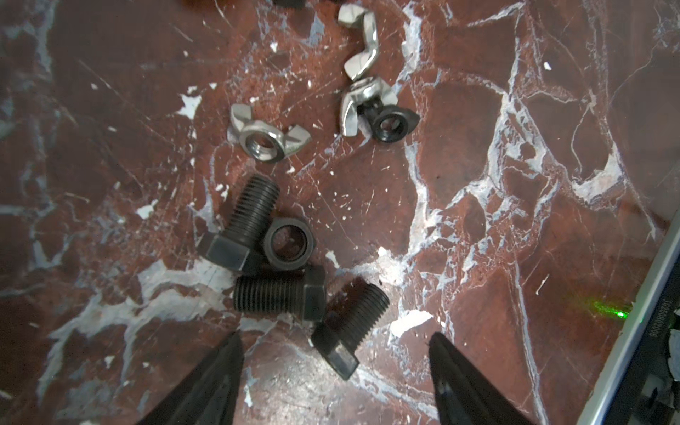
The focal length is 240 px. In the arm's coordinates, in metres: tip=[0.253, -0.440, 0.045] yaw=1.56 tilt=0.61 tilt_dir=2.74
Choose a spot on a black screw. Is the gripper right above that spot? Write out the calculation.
Black screw: pixel (336, 343)
Spot straight below the gripper: (329, 336)
Gap right in the image ≈ 0.003 m
Gap up in the image ≈ -0.003 m
Image right, in the arm's axes = (cos(yaw), sin(yaw)) = (cos(1.56), sin(1.56)) = (0.011, 1.000)
Image up, in the arm's axes = (-sin(yaw), cos(yaw)) = (-1.000, 0.011)
Move = gap right × image right + gap up × image up = 0.003 × (0.011, 1.000) + (-0.003) × (-1.000, 0.011) = (0.003, 0.003) m
New position = tip + move = (0.253, -0.440) + (0.003, 0.003) = (0.256, -0.437) m
Length of the move = √(0.003² + 0.003²) = 0.004 m
Lined up (within 0.02 m)? 0.004 < 0.02, so yes
